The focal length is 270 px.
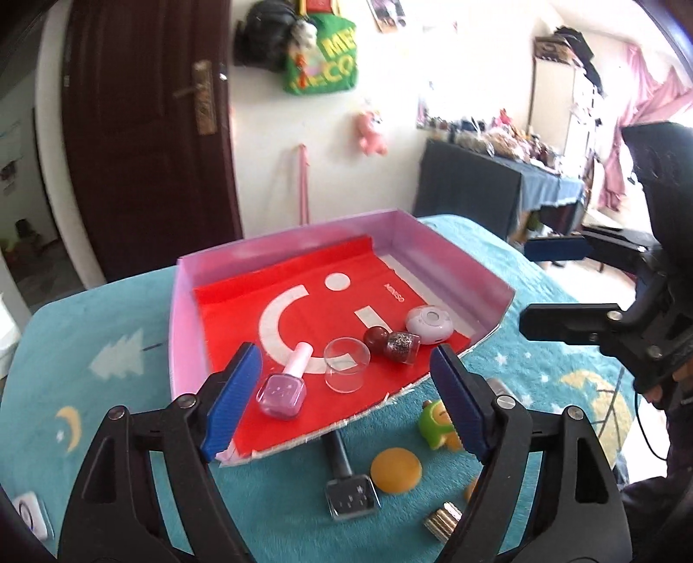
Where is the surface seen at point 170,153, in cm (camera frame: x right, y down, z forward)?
(-60.0, -42.4, 70.8)

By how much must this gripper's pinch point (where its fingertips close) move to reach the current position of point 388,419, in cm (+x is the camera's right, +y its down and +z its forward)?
(3.8, 8.8, 7.4)

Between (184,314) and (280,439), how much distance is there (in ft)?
0.50

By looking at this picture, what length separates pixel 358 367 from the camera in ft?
0.81

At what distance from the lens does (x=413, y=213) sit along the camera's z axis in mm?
1696

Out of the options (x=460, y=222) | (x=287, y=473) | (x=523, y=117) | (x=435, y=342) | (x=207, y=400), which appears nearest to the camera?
(x=207, y=400)

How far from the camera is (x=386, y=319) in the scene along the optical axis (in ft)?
0.98

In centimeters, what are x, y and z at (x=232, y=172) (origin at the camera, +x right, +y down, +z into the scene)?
(-39.6, -36.9, 84.2)

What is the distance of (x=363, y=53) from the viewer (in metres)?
0.97

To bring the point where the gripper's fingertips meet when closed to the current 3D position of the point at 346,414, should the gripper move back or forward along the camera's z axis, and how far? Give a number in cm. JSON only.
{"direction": "forward", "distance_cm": 7.5}

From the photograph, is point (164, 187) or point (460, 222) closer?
point (460, 222)

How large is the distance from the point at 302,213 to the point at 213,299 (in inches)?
41.82

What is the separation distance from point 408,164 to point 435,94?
49.3cm

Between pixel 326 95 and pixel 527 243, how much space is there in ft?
4.03

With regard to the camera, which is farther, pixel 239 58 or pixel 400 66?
pixel 400 66

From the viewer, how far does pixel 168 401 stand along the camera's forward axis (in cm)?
19.7

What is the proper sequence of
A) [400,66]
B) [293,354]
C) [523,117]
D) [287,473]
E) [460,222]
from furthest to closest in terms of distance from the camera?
[523,117] > [400,66] > [460,222] > [293,354] > [287,473]

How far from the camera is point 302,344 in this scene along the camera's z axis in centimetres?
24.7

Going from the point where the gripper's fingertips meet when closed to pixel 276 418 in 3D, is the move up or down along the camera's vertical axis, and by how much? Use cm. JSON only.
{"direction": "down", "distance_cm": 8.5}

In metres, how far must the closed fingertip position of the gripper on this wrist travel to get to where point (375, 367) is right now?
0.13

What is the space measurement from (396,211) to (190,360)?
0.33m

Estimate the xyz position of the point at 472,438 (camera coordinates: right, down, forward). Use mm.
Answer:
(40, 51, 65)

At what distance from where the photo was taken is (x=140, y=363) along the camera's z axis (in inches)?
8.86

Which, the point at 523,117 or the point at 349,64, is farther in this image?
the point at 523,117

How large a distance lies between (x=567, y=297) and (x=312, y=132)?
1198 millimetres

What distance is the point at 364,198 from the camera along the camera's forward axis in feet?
4.82

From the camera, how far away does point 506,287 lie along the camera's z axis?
246mm
